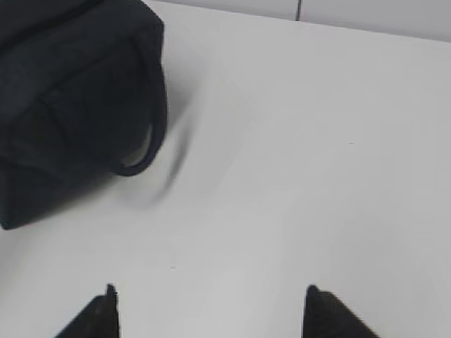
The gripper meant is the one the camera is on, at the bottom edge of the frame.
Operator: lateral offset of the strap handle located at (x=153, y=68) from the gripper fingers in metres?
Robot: left 0.044 m
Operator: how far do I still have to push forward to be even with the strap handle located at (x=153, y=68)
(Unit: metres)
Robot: 0.385 m
